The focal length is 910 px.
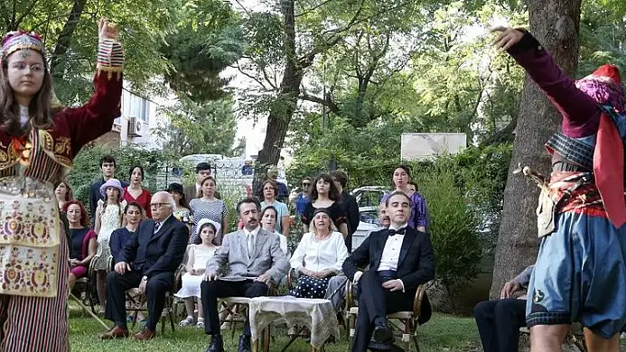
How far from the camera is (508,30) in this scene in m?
4.01

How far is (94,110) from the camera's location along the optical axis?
413 cm

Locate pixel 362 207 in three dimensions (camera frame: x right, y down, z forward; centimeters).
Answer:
(82, 52, 1507)

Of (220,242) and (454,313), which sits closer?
(220,242)

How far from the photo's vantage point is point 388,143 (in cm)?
2638

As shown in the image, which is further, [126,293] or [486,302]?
[126,293]

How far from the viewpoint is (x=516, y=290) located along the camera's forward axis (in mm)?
5746

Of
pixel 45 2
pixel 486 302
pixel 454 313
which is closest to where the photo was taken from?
pixel 486 302

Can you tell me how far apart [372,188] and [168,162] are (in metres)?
4.81

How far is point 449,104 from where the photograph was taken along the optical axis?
90.8 feet

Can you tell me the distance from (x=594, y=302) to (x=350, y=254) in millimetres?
4698

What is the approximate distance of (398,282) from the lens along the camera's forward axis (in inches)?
293

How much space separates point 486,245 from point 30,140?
414 inches

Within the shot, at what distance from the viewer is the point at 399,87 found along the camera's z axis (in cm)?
2748

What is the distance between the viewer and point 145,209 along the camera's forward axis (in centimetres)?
1126

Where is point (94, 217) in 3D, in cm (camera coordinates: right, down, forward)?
(-289, 54, 1185)

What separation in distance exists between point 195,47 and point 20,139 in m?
20.7

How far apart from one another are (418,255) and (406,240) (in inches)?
7.4

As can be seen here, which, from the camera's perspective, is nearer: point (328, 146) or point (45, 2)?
point (45, 2)

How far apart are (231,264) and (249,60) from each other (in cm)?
1262

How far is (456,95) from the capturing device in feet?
86.3

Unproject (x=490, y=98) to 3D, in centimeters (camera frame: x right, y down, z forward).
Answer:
(520, -226, 2686)

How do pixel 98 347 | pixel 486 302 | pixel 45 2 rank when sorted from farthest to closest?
pixel 45 2
pixel 98 347
pixel 486 302
